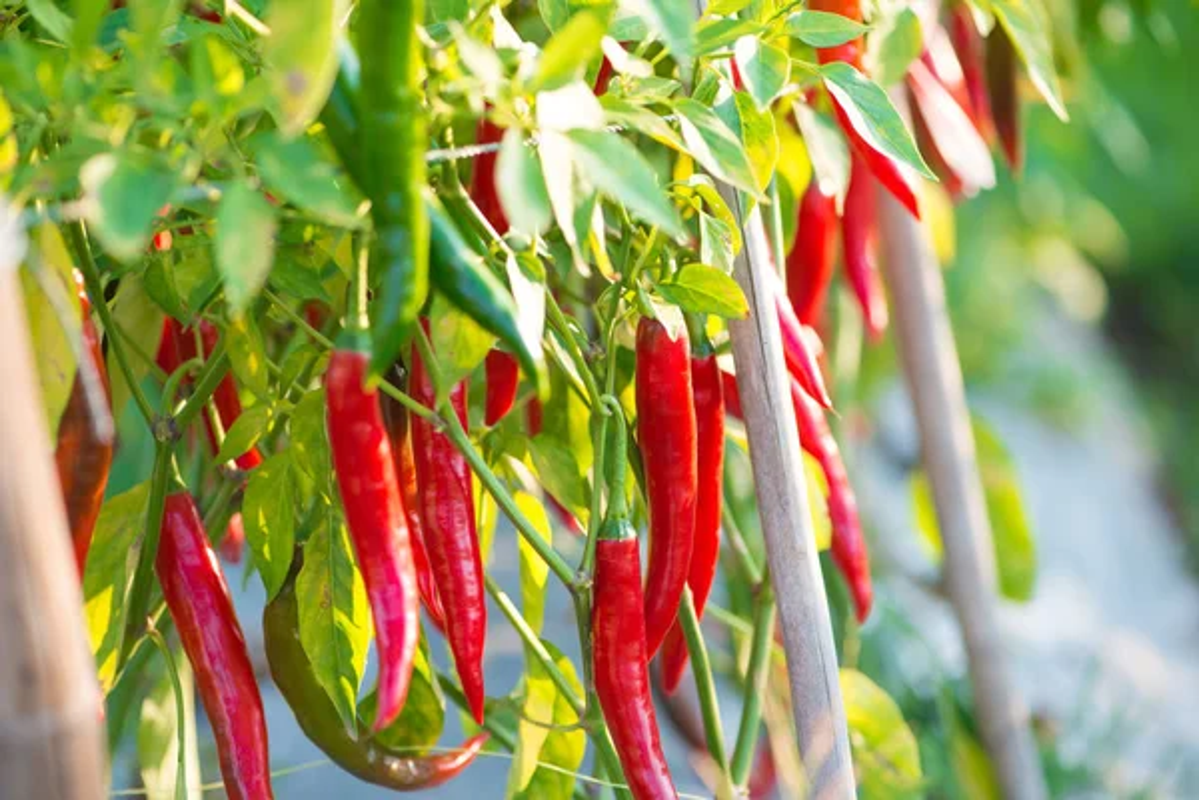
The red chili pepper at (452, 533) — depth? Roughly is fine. 65 cm
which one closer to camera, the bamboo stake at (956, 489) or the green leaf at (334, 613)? The green leaf
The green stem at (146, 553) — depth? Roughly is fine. 66 cm
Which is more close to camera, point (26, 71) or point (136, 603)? Point (26, 71)
